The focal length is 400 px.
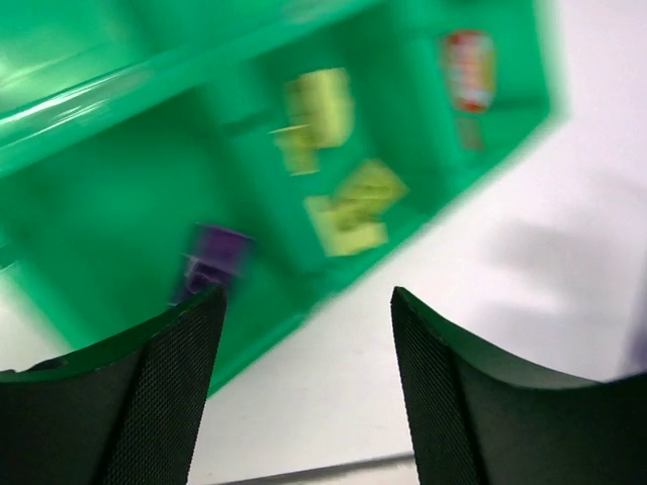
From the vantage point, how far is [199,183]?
0.251 m

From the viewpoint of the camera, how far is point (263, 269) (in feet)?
0.914

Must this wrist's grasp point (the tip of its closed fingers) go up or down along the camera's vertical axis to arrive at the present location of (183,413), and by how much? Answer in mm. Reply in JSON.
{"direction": "down", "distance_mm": 28}

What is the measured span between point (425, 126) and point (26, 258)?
0.735 ft

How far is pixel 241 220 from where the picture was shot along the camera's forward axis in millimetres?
254

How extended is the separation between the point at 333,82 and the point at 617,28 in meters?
0.424

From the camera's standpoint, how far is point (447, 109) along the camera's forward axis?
0.245m

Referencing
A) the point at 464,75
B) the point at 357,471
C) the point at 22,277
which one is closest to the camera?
the point at 22,277

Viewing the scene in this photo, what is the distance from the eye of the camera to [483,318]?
0.428 metres

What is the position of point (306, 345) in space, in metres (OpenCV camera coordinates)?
(-0.012, 0.081, 0.322)

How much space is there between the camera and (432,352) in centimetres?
9.5

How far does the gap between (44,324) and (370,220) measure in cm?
19.7

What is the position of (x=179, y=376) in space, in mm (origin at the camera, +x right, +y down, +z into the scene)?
(-38, 35, 104)

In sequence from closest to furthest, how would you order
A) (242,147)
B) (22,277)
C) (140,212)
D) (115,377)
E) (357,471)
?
(115,377) < (22,277) < (242,147) < (140,212) < (357,471)

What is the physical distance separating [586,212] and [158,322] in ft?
1.794

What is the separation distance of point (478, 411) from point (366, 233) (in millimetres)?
212

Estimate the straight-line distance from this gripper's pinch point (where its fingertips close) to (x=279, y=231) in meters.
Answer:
0.066

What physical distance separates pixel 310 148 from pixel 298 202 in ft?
0.236

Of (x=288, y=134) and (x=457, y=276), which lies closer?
(x=288, y=134)

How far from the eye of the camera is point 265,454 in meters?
0.320

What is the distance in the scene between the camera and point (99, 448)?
68mm

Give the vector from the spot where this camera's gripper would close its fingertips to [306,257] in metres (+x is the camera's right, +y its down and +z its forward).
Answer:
(-0.002, -0.011, 0.066)

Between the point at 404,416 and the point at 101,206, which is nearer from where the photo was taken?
the point at 101,206

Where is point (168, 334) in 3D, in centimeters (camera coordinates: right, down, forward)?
(-3.8, 2.2, 9.7)

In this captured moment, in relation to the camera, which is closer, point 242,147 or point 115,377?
point 115,377

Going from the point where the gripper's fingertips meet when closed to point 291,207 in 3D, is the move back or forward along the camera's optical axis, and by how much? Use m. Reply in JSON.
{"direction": "forward", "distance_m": 0.055}

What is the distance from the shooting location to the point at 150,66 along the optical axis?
0.529 feet
